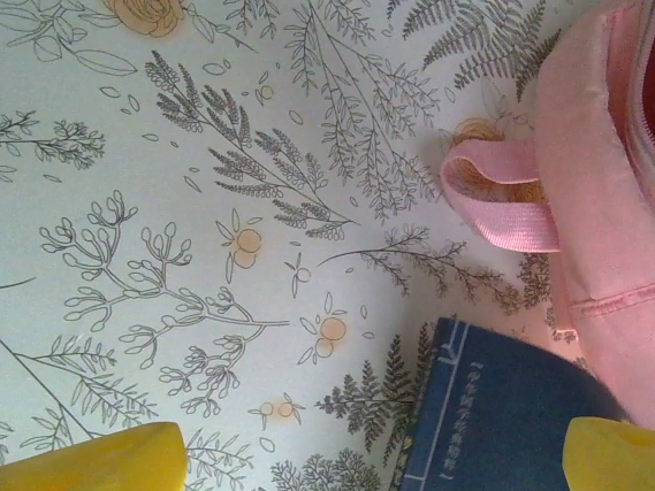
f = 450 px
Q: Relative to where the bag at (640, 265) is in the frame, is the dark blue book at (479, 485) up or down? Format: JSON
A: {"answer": "down"}
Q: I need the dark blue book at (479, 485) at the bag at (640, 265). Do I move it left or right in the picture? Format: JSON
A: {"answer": "right"}
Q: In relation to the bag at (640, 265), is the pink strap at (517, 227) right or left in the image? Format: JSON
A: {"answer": "left"}
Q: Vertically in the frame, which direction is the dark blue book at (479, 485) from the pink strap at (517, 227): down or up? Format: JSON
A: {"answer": "down"}
